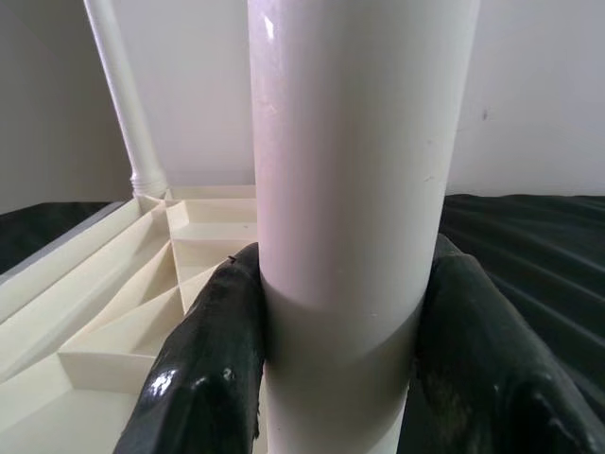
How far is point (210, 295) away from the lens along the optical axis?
6.9 centimetres

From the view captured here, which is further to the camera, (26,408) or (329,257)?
(26,408)

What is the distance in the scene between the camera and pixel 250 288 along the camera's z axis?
72 mm

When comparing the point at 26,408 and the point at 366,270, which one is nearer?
the point at 366,270

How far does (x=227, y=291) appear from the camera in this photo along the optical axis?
0.069 metres

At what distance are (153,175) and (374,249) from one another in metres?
0.555

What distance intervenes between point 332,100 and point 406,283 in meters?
0.033

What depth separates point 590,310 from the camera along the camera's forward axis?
33.1 centimetres

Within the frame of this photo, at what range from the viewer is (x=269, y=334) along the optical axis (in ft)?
0.252

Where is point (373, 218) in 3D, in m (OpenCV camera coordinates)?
(0.012, 0.000, 0.060)

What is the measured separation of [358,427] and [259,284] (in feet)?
0.118

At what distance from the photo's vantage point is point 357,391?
0.074 m

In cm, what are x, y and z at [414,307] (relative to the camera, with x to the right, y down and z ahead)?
(2.1, 1.6, 7.1)

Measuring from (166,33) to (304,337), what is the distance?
545 mm

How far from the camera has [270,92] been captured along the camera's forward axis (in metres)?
0.061

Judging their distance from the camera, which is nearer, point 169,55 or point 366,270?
point 366,270

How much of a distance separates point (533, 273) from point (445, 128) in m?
0.395

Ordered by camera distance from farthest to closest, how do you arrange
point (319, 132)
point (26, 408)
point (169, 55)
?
point (169, 55) → point (26, 408) → point (319, 132)

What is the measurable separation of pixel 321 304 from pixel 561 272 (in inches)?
16.16

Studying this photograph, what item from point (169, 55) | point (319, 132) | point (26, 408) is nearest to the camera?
point (319, 132)

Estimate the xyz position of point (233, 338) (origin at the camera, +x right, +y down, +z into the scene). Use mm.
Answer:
(-11, 19, 61)

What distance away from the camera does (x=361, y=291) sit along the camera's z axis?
6.4 centimetres

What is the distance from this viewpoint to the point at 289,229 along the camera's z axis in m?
0.065
